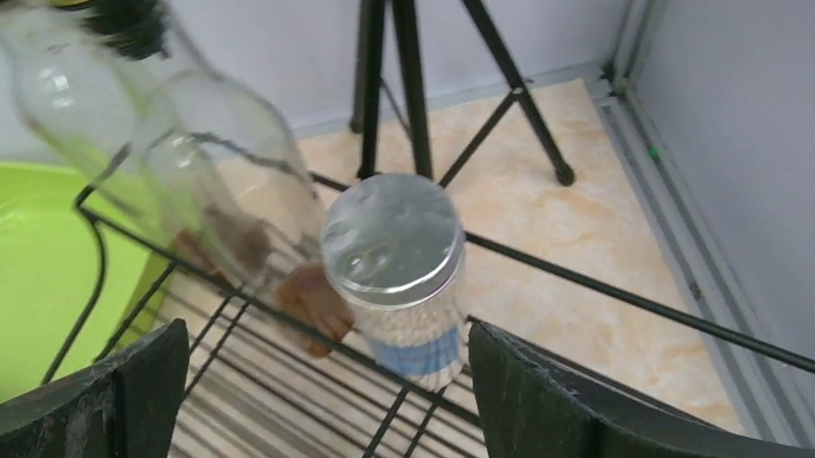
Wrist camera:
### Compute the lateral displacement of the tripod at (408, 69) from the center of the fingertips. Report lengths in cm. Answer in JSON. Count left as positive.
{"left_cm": -5.5}

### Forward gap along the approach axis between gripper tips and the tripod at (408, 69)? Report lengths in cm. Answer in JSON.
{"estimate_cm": 28.4}

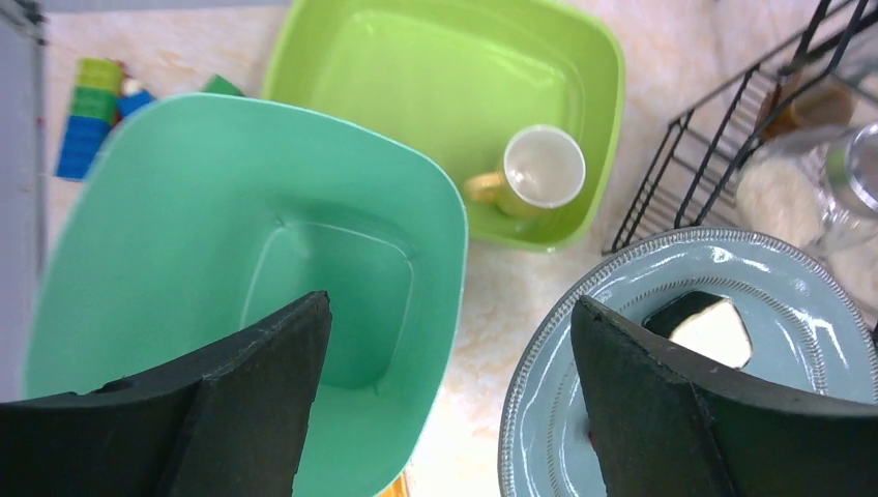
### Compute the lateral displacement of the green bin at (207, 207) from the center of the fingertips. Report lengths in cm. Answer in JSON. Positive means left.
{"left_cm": 19.1}

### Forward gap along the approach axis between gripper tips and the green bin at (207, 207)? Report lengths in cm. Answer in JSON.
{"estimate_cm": 17.2}

